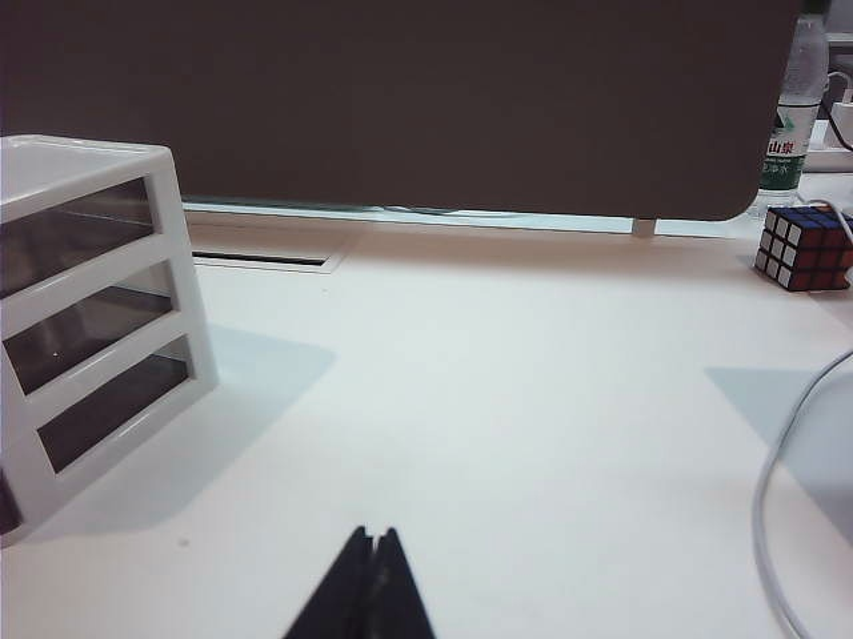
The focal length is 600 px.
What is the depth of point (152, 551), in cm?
29.4
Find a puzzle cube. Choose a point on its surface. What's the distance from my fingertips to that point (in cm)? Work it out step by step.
Where the fingertips would meet: pixel (377, 553), depth ≈ 9.6 cm
Puzzle cube: pixel (803, 246), depth ≈ 51.4 cm
Ahead = object depth - fingertip depth = 51.4 - 9.6 = 41.8 cm
Right of the fingertips ≈ 32.0 cm
Down from the fingertips ≈ -9.7 cm
Total distance = √(ahead² + right² + down²) = √(41.8² + 32.0² + (-9.7)²) = 53.5 cm
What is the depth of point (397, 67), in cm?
60.6
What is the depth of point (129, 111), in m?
0.687
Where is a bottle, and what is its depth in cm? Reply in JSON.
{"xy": [793, 113], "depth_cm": 68.5}
